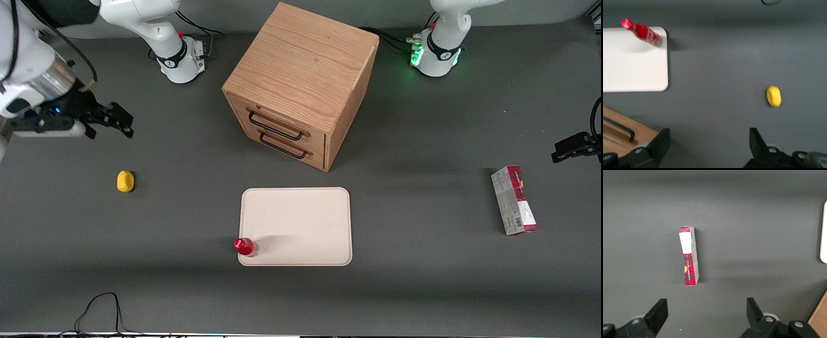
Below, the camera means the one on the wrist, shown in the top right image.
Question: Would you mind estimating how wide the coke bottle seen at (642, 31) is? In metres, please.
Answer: My estimate is 0.048 metres.

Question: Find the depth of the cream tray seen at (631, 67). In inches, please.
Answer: Maybe 22.6 inches.

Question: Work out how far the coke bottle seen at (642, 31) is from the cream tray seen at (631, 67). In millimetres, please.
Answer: The distance is about 201 millimetres.

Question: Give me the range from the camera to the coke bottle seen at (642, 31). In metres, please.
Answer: It's about 0.447 metres away.

